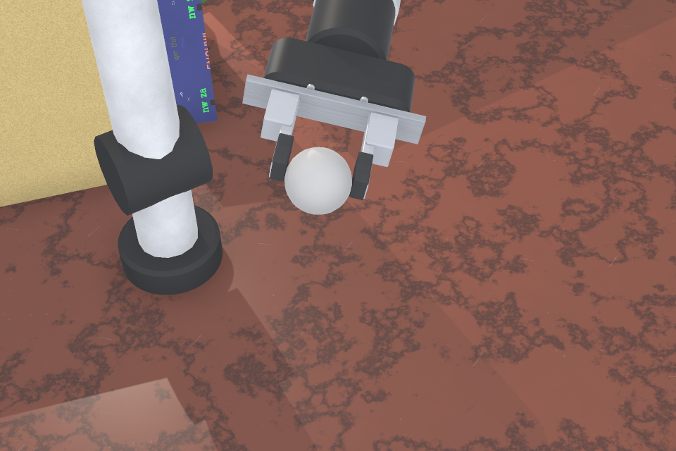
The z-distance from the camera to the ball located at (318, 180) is 0.63 m.
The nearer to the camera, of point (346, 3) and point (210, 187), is point (346, 3).
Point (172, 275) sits 1.06 m from the camera.
